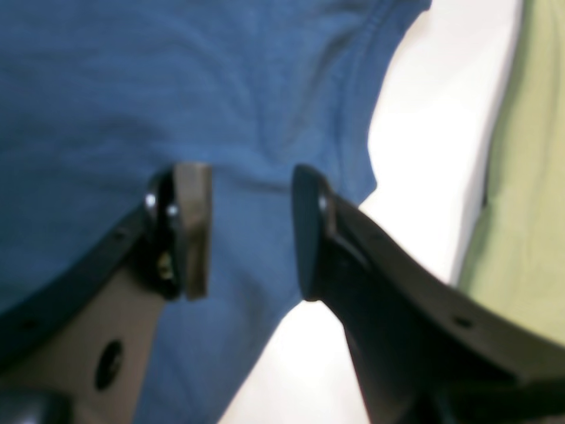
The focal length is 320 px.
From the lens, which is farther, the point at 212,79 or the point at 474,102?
the point at 474,102

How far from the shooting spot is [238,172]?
0.177m

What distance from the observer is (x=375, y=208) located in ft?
0.700

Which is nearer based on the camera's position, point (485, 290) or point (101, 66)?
point (101, 66)

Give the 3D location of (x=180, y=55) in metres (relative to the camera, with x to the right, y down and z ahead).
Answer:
(-0.055, -0.084, 0.168)

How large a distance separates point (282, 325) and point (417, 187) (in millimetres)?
129

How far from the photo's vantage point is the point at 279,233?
0.606 ft

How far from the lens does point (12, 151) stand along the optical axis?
0.136 m

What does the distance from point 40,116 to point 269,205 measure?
12.2cm

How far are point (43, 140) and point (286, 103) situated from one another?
0.128 metres

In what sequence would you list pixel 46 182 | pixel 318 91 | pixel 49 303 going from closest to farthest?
pixel 49 303 → pixel 46 182 → pixel 318 91

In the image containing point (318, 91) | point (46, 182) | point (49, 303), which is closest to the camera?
point (49, 303)

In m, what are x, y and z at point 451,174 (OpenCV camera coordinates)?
(0.117, -0.027, 0.239)

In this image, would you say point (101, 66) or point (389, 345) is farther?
point (101, 66)

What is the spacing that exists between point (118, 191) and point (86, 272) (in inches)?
3.93

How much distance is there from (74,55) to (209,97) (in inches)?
2.67

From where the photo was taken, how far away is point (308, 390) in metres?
0.191

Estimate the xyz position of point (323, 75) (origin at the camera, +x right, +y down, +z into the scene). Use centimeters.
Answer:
(2.5, -8.4, 20.3)

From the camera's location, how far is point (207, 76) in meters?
0.174

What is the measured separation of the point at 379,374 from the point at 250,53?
0.568ft

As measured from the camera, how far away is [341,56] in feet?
0.683

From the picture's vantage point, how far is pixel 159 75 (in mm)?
164

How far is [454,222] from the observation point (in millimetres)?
238
